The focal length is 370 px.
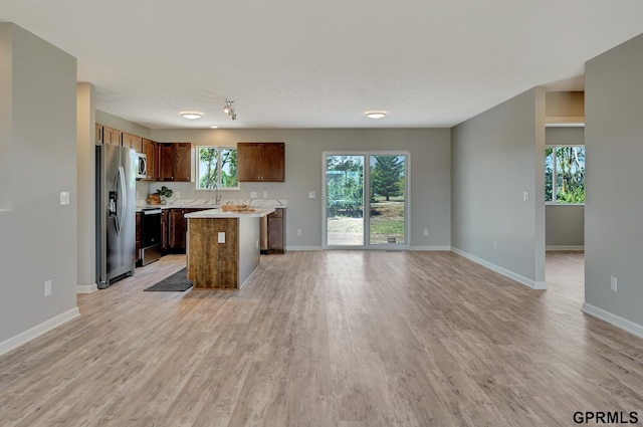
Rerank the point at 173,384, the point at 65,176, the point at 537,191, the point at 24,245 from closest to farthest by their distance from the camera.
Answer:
the point at 173,384
the point at 24,245
the point at 65,176
the point at 537,191

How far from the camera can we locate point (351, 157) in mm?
7898

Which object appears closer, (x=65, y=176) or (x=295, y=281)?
(x=65, y=176)

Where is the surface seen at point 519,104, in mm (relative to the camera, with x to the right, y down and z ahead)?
(2693, -1472, 5055)

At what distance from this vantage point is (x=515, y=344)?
9.48ft

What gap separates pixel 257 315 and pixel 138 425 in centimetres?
176

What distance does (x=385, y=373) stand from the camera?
2.41 m

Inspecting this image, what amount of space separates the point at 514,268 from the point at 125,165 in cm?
560

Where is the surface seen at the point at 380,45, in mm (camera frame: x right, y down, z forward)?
(537, -1532, 3402)

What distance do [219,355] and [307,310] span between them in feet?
3.98

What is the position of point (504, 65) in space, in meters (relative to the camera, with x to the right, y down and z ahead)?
(1.93, -1.56, 3.93)

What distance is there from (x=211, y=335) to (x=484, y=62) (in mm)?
3729

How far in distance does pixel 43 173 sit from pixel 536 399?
4033 mm

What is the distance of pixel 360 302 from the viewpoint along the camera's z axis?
13.1 feet

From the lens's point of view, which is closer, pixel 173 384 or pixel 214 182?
pixel 173 384

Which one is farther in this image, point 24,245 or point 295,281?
point 295,281

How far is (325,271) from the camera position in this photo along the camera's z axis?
5676mm

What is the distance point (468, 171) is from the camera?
6891 millimetres

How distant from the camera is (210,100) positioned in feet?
17.9

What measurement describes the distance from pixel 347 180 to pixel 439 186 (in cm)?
196

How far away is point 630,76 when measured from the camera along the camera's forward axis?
325 cm

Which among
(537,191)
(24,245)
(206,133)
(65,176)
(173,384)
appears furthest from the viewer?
(206,133)

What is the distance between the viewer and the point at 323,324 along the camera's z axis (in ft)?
11.0
